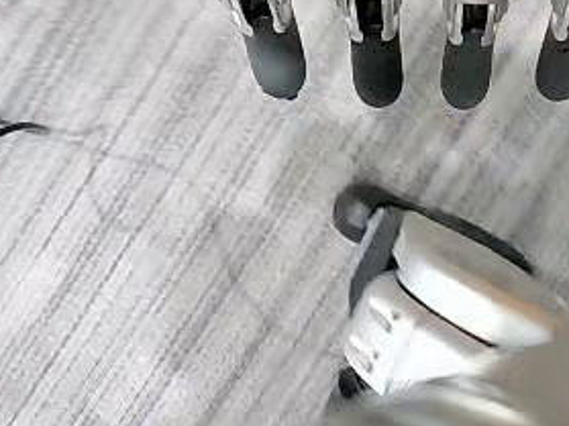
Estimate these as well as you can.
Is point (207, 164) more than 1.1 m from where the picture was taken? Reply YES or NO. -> NO.
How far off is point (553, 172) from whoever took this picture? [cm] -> The depth is 47.7 cm.
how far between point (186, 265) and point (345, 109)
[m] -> Roughly 0.186 m in a straight line.
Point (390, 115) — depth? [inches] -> Point (390, 115) sits about 19.7 in away.
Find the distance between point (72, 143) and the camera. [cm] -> 55.5 cm, roughly.
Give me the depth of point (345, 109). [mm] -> I'd estimate 508 mm.
